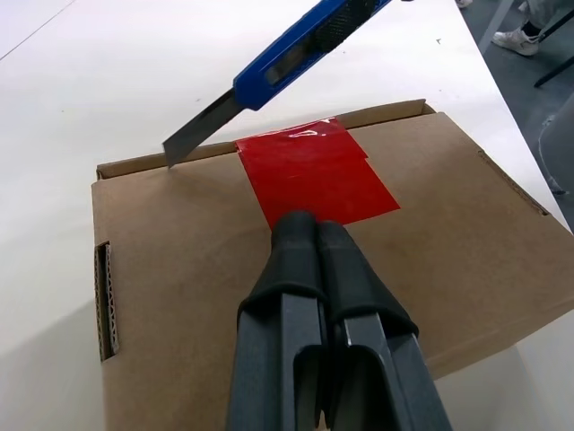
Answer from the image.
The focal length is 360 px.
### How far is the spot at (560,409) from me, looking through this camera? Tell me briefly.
127 millimetres or so.

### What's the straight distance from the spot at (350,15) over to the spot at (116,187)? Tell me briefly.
About 100 millimetres, straight-line.

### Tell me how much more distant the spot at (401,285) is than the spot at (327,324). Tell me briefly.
Just about 41 millimetres.

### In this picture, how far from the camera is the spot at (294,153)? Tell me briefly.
Looks like 144 millimetres.

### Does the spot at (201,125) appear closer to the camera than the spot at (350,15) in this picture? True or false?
false

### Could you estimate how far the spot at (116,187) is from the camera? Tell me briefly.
132 millimetres or so.

